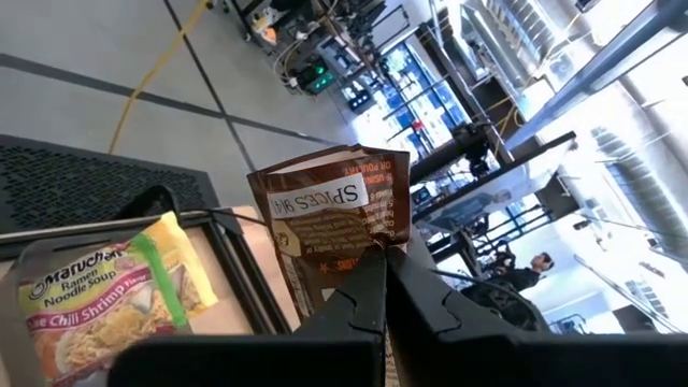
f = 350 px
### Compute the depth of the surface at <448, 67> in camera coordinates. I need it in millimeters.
4696 millimeters

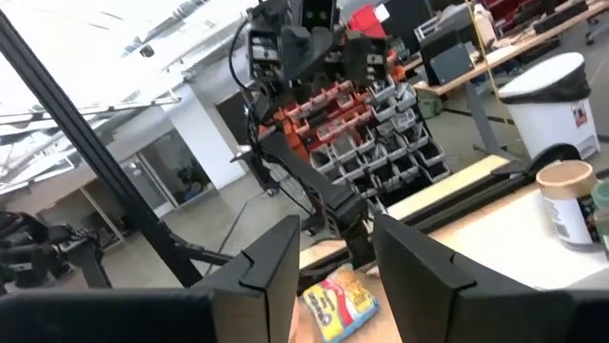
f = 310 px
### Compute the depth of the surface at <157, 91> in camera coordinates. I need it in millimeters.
4860 millimeters

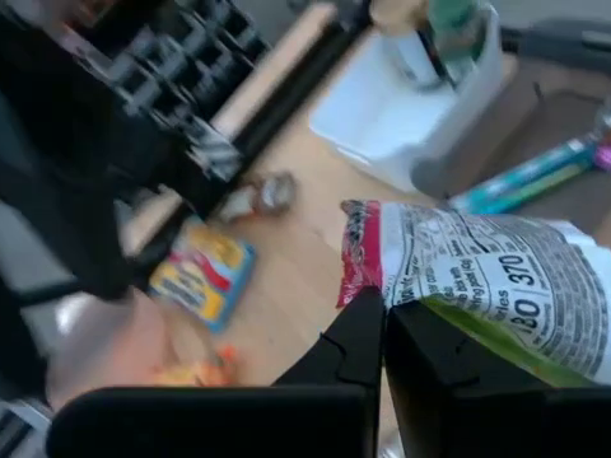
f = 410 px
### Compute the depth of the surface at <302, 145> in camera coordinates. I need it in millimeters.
599 millimeters

